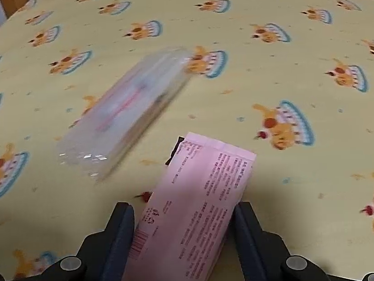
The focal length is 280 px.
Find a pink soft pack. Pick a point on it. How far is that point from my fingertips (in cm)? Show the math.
Where the fingertips would meet: at (185, 217), depth ≈ 12.9 cm
Pink soft pack: at (199, 206), depth ≈ 12.0 cm
Forward = object depth - fingertip depth = 12.0 - 12.9 = -0.9 cm
Right of the fingertips ≈ 0.6 cm
Down from the fingertips ≈ -0.8 cm
Straight-line distance = √(forward² + right² + down²) = √((-0.9)² + 0.6² + (-0.8)²) = 1.3 cm
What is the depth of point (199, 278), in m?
0.105
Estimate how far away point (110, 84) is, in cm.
19.7
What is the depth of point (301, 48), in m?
0.213
